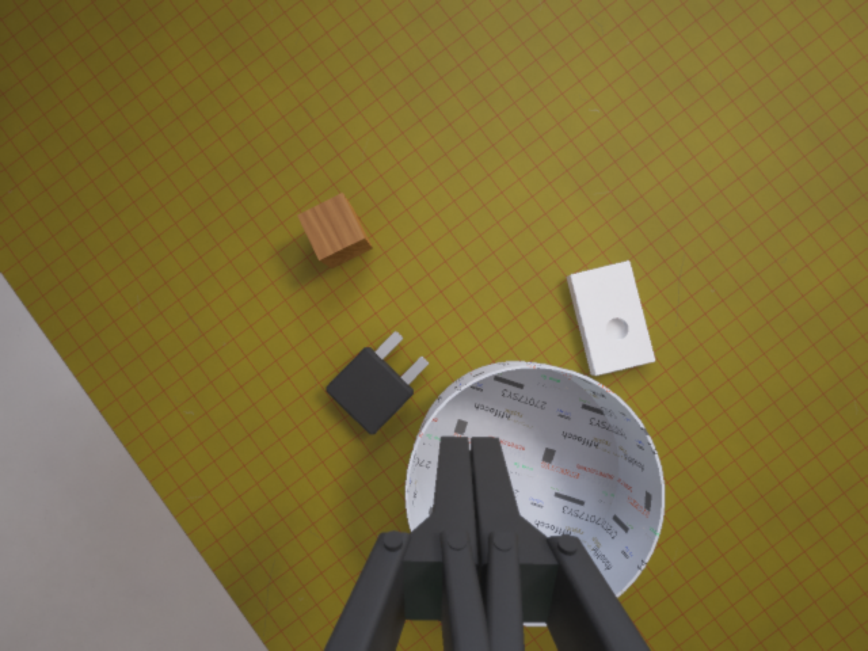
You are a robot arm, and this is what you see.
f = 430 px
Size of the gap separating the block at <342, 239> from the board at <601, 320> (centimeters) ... 12
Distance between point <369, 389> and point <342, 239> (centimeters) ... 9
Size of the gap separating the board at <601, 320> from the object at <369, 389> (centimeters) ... 10
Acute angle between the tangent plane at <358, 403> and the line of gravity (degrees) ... 90
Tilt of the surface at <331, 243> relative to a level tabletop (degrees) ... 1
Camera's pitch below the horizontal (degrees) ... 88
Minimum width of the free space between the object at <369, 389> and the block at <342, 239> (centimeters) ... 5
